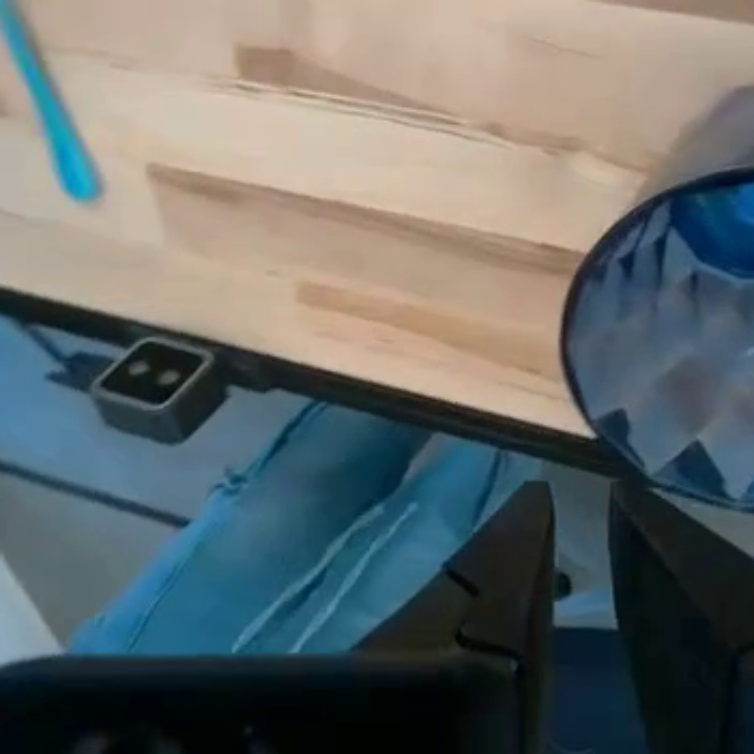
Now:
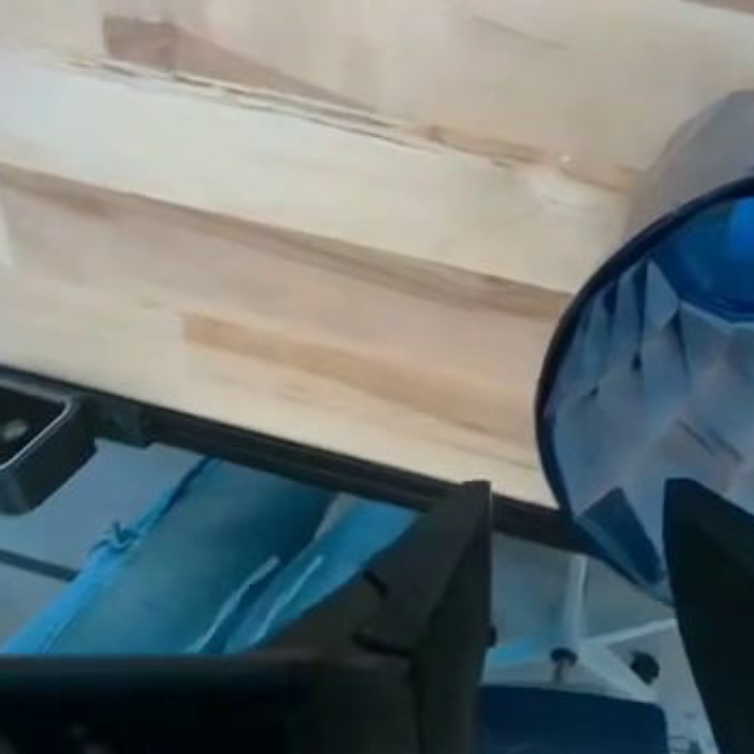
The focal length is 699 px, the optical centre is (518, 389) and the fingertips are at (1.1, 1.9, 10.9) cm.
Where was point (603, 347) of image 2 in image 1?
[619, 298]
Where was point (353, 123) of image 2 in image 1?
[428, 122]
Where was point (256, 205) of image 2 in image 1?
[356, 191]
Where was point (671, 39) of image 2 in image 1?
[687, 46]
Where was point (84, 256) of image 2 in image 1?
[221, 237]
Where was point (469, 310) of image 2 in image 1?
[527, 273]
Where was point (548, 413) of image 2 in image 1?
[570, 352]
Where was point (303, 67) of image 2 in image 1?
[390, 81]
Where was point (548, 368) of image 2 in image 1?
[567, 314]
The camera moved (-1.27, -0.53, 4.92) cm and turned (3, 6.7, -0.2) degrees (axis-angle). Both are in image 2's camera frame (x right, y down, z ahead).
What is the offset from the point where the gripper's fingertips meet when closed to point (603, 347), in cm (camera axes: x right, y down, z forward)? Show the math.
In image 1: (619, 298)
Lens distortion: small
With the camera's turn undone = (619, 298) rotated by (-3, -6.7, 0.2) degrees = (536, 336)
Disparity in x = 536 - 603 = -67 px
Pixels from centre = 536 - 518 = 18 px
Depth = (focal length × move right - pixels from centre × move ahead) / disparity = (699 × (-1.27) - 18 × 4.92) / (-67) = (-887.73 - 88.56) / (-67) = -976.29 / (-67) = 14.6 cm
Right of the camera = (x - centre x) × depth / focal length = (603 - 518) × 14.6 / 699 = 1.8 cm
Down from the camera = (y - centre y) × depth / focal length = (347 - 389) × 14.6 / 699 = -0.9 cm
Offset = (right, down, depth) - fingertips = (1.8, -0.9, 14.6) - (1.1, 1.9, 10.9) = (0.7, -2.8, 3.7) cm
Between the fingers? no
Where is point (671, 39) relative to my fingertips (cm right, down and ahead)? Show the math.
In image 1: (687, 46)
Lens distortion: small
With the camera's turn undone = (687, 46) rotated by (-3, -6.7, 0.2) degrees = (601, 97)
Disparity in x = 601 - 671 = -70 px
Pixels from centre = 601 - 518 = 83 px
Depth = (focal length × move right - pixels from centre × move ahead) / disparity = (699 × (-1.27) - 83 × 4.92) / (-70) = (-887.73 - 408.36) / (-70) = -1296.09 / (-70) = 18.5 cm
Right of the camera = (x - centre x) × depth / focal length = (671 - 518) × 18.5 / 699 = 4.0 cm
Down from the camera = (y - centre y) × depth / focal length = (39 - 389) × 18.5 / 699 = -9.3 cm
Offset = (right, down, depth) - fingertips = (4.0, -9.3, 18.5) - (1.1, 1.9, 10.9) = (2.9, -11.2, 7.6) cm
Between the fingers? no
